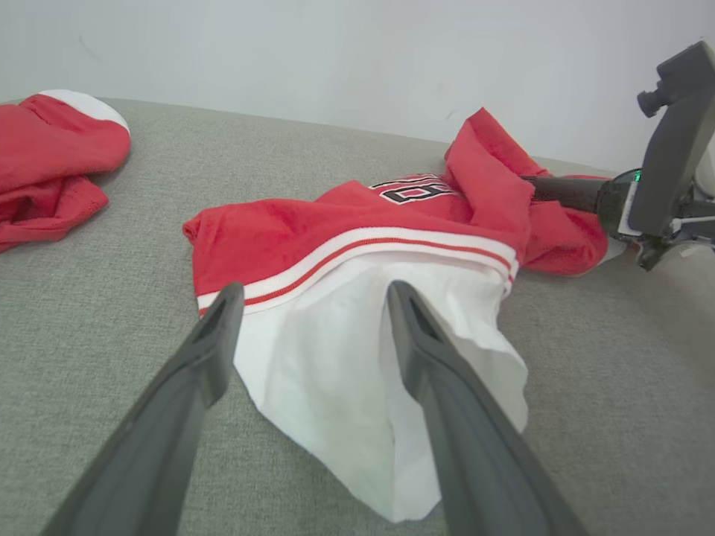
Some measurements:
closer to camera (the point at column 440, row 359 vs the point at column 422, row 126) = point at column 440, row 359
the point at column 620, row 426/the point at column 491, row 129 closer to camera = point at column 620, row 426
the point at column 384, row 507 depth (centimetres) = 13.9
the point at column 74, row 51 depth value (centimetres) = 47.1
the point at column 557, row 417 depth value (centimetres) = 19.5
